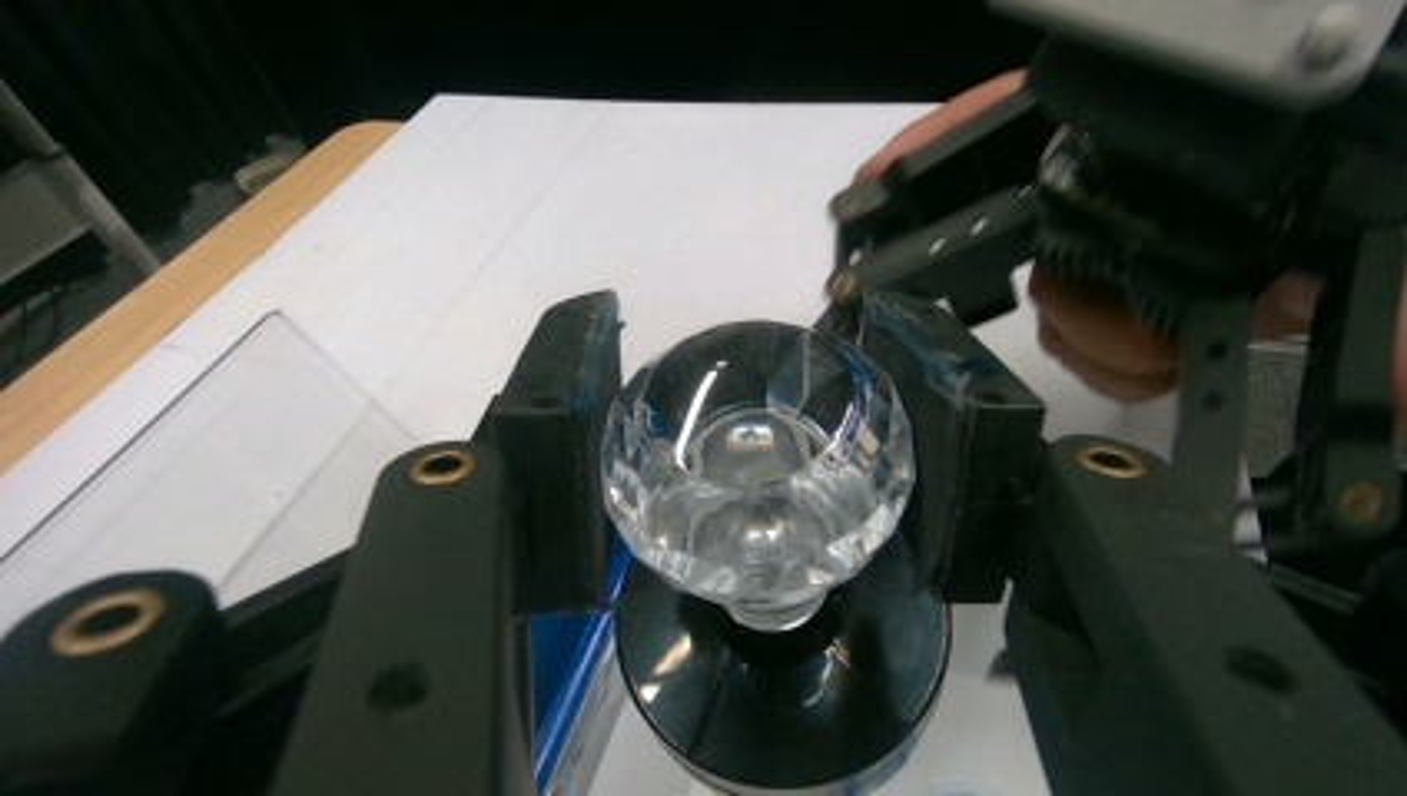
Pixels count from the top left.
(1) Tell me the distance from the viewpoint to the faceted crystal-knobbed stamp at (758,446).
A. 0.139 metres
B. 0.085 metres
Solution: B
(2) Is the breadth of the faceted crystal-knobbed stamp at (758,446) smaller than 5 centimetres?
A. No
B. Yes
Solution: B
